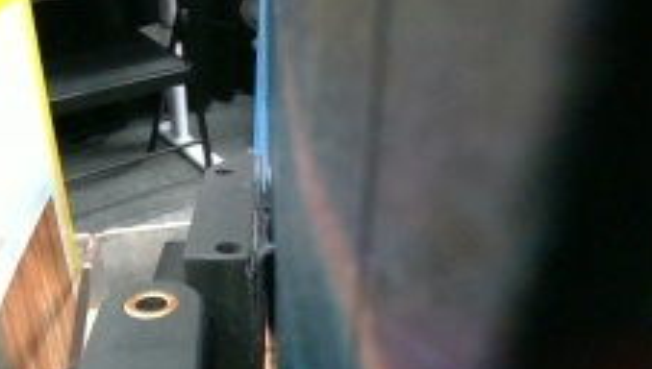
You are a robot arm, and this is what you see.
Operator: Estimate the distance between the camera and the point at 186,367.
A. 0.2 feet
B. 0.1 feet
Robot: A.
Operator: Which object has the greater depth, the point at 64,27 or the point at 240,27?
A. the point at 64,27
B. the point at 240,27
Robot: B.
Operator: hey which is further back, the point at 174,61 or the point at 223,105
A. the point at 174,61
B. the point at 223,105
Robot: B.
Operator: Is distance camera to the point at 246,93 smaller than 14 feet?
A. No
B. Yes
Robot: B.
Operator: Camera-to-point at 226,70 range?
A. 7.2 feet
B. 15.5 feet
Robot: A.
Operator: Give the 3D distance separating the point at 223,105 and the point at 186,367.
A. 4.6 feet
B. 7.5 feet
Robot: B.
